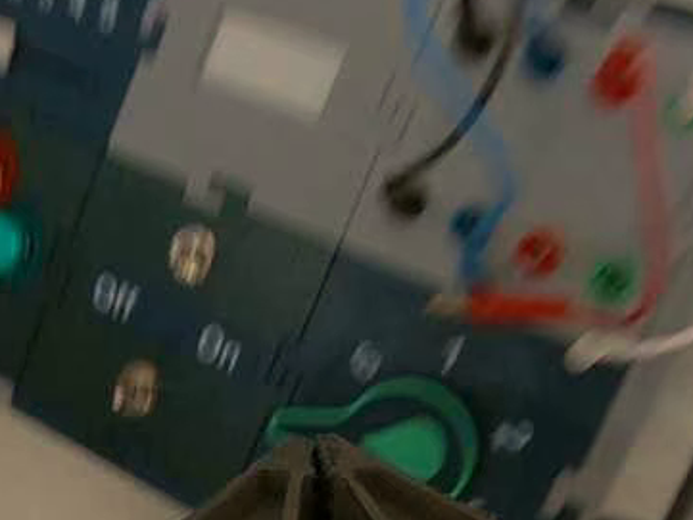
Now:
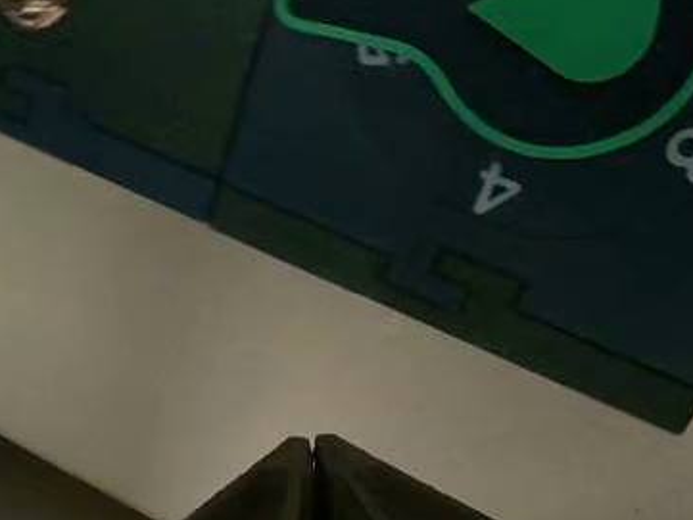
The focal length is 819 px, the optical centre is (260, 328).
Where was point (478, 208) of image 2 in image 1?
out of view
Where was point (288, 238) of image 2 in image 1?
out of view
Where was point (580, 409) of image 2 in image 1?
out of view
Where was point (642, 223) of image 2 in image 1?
out of view
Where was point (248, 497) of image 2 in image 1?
on the gripper
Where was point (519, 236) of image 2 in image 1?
out of view
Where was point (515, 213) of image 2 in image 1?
out of view
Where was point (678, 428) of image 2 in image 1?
out of view
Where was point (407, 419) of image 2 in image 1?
out of view
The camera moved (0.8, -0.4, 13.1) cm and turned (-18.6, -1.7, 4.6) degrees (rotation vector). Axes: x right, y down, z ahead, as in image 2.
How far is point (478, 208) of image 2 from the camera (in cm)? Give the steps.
In image 1: out of view, so can't triangulate
Estimated depth ≈ 14.8 cm
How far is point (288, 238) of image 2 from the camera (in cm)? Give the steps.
In image 1: out of view, so can't triangulate
Estimated depth ≈ 16.3 cm
